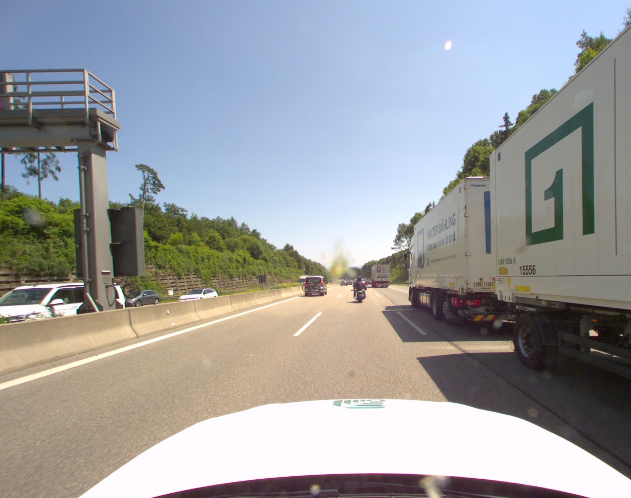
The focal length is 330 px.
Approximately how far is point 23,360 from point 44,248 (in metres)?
35.3

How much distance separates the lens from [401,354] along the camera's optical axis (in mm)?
6057

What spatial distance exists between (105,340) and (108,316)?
2.00 feet

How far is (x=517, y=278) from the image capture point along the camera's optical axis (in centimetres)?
515

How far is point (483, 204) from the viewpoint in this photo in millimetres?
7263

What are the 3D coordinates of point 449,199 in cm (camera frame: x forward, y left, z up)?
(928, -398, 144)

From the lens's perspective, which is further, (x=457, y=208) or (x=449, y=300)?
(x=449, y=300)

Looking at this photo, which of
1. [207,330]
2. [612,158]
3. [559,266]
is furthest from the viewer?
[207,330]

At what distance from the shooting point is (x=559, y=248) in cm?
405

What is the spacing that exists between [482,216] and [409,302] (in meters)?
12.8

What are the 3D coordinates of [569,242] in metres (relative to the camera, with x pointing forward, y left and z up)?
(3.85, -3.29, 0.08)

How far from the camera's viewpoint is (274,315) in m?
14.2

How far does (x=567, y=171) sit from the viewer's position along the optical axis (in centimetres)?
396

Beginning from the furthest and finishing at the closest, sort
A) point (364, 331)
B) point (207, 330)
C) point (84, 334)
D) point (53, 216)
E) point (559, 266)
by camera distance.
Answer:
point (53, 216)
point (207, 330)
point (364, 331)
point (84, 334)
point (559, 266)

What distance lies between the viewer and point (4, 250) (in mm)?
31149

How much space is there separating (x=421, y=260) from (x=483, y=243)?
20.5 feet

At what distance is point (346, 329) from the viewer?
31.5 feet

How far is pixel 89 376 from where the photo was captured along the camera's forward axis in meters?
5.70

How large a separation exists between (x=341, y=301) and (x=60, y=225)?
3170 cm

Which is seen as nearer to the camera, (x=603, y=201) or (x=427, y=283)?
(x=603, y=201)

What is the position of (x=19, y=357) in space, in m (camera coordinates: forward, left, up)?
(6.32, 5.17, -1.94)

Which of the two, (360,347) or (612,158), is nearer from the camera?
(612,158)

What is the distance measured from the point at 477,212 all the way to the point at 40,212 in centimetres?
4038
